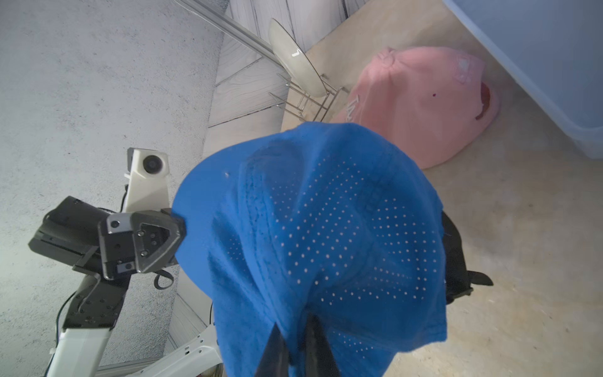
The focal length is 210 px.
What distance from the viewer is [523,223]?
0.716 ft

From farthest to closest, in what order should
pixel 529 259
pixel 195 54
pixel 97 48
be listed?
pixel 195 54 → pixel 97 48 → pixel 529 259

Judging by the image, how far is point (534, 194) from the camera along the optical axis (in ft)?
0.703

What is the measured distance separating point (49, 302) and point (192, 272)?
585mm

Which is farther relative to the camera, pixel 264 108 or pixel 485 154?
pixel 264 108

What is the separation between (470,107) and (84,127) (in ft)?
2.481

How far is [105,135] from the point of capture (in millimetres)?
525

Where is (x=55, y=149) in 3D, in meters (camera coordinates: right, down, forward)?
(-0.553, -0.111, 0.481)

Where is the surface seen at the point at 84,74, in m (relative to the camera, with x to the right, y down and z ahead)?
(-0.500, -0.277, 0.497)

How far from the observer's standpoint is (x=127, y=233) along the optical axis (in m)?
0.235

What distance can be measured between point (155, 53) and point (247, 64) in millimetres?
248

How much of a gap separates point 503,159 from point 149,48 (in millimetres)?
776

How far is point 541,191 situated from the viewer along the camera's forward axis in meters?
0.211

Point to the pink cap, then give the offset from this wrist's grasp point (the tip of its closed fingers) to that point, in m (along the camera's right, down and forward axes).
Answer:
(421,101), offset (0.145, -0.160, 0.153)

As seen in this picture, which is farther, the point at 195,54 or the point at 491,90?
the point at 195,54

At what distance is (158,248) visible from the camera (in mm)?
228

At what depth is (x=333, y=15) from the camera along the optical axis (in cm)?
53.2

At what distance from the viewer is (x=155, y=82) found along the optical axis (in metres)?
0.570
